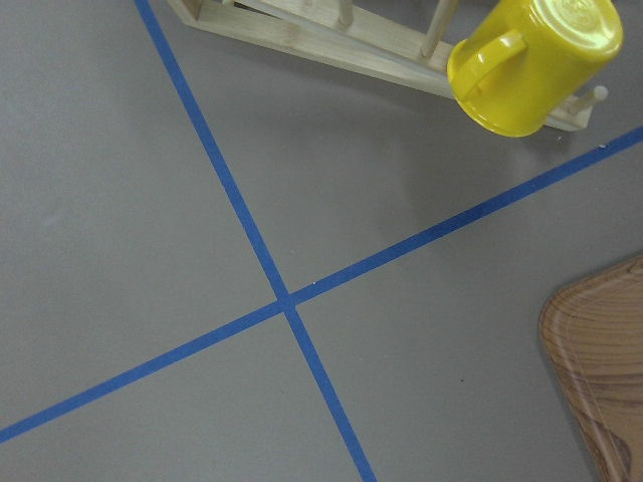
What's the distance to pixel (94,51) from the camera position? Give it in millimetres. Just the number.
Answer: 373
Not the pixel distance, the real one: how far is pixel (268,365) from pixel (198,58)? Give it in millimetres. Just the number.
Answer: 248
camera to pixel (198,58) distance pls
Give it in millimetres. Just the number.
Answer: 367
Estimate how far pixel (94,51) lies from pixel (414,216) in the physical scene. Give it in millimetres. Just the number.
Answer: 286
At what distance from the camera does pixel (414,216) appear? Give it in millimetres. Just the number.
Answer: 357
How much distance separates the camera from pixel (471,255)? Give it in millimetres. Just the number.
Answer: 355
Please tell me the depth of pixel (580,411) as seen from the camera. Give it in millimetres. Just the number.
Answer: 340
